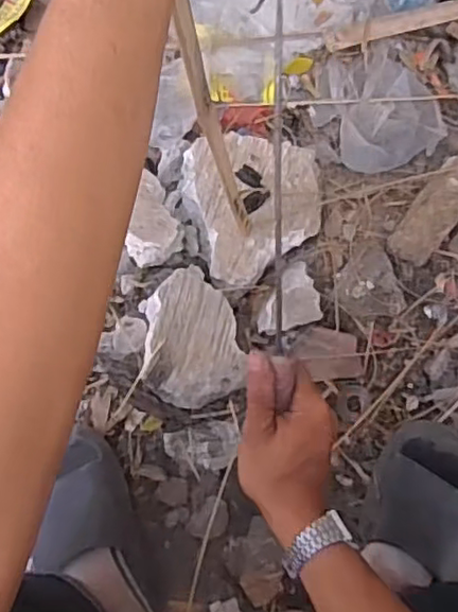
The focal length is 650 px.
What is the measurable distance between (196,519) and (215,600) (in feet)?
0.280

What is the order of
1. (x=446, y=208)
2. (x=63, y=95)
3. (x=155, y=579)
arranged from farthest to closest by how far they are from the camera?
1. (x=446, y=208)
2. (x=155, y=579)
3. (x=63, y=95)

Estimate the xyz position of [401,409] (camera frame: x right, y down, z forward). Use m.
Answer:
(0.208, 0.124, 0.825)

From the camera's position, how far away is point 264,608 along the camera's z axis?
74.7 cm

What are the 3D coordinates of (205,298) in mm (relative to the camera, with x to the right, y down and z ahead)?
(-30, -10, 804)

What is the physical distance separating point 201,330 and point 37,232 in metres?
0.576

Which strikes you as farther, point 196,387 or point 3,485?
point 196,387

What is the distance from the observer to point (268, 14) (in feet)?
3.120

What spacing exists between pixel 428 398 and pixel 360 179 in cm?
31.4

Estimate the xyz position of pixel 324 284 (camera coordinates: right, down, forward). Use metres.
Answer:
(0.127, -0.030, 0.878)

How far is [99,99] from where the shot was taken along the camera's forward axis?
0.728 feet

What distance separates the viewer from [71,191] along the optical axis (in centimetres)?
22.3

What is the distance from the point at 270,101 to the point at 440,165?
0.262 m

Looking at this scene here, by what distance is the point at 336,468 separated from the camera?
2.618ft

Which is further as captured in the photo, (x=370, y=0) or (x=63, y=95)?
(x=370, y=0)

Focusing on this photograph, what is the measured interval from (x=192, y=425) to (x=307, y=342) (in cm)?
17.9

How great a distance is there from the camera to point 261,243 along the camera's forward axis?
858mm

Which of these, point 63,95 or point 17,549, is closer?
point 63,95

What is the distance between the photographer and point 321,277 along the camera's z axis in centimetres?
88.1

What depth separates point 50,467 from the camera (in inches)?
10.00

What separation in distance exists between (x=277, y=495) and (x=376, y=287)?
15.67 inches

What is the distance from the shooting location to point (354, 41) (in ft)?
3.083

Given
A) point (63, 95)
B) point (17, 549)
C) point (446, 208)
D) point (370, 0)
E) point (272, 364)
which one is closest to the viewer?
point (63, 95)
